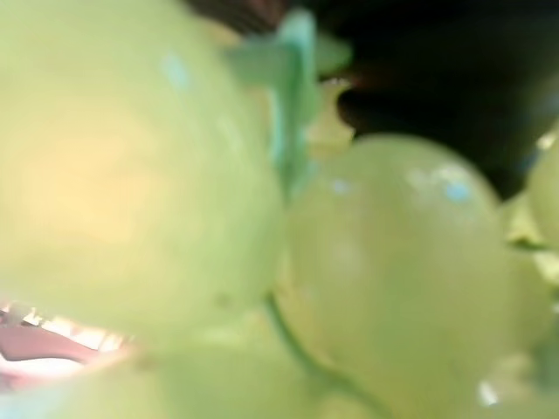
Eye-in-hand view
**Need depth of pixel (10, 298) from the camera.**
Around 5.1 cm

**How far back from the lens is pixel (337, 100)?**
Around 6.2 cm

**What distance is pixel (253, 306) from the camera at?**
Around 5.7 cm

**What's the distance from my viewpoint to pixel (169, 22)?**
Around 4.8 cm

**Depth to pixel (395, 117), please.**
Around 6.1 cm

